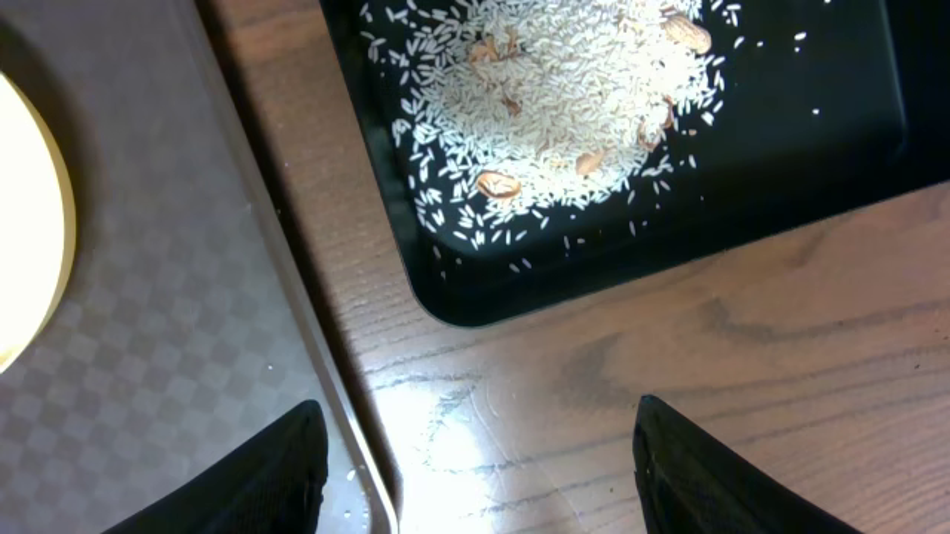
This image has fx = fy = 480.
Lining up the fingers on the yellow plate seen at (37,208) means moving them 197mm left and 5mm up.
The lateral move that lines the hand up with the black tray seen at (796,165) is 161mm right.
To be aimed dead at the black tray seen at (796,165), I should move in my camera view up.
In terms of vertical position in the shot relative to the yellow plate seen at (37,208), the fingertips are further down.
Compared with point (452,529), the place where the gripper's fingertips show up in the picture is higher.
